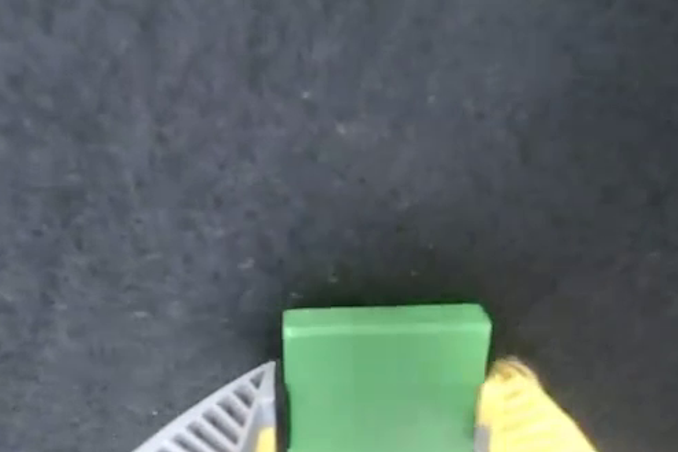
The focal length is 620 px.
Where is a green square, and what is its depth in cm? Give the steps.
Position in the image: (386, 426)
Endpoints: (287, 400), (477, 393)
Apparent size = √((477 − 287)² + (400 − 393)²) = 190 px
Real size ≈ 3.3 cm
Distance = focal length × real size ÷ apparent size = 620 × 3.3 ÷ 190 = 10.8 cm
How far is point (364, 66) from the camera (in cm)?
9.4
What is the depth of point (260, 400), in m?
0.106
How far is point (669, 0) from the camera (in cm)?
9.1
